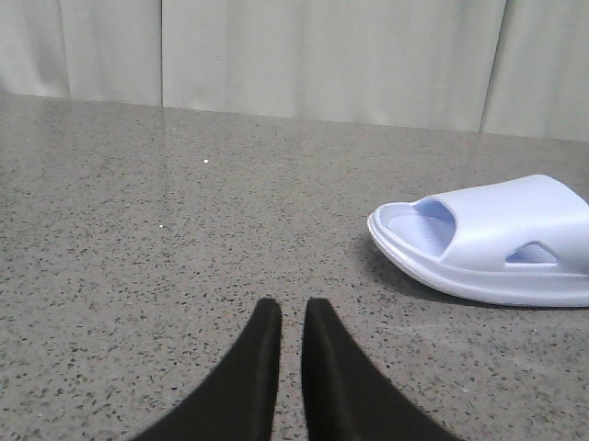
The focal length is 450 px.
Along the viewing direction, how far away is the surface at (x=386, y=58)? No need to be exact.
60 centimeters.
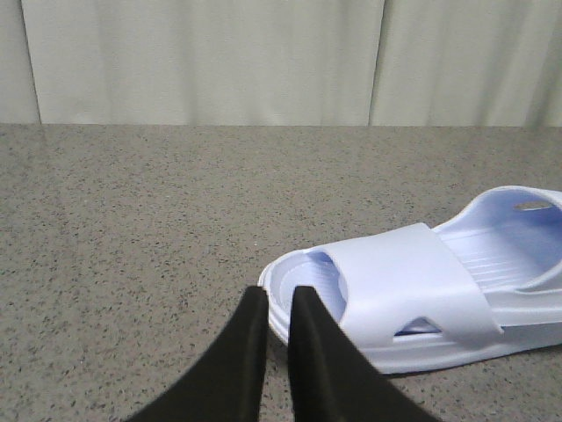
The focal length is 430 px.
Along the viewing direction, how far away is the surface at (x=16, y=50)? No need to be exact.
50 centimeters.
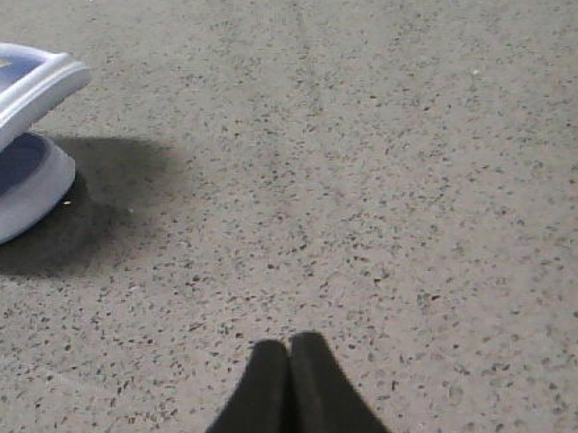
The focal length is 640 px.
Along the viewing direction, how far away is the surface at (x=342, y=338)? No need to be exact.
22 centimeters.
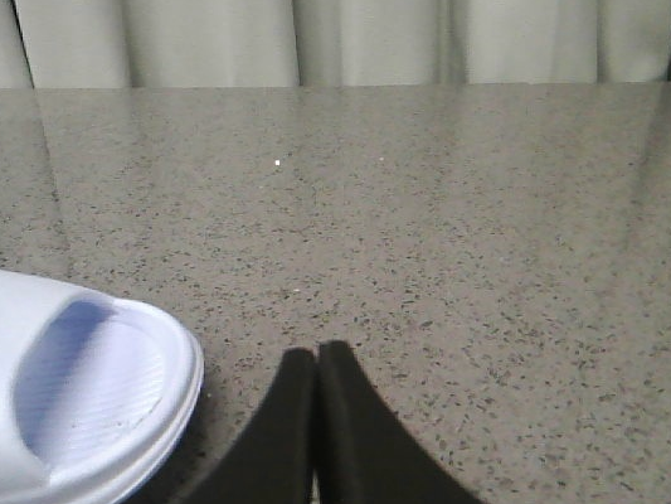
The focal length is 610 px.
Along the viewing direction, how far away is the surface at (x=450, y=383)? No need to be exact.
23 centimeters.
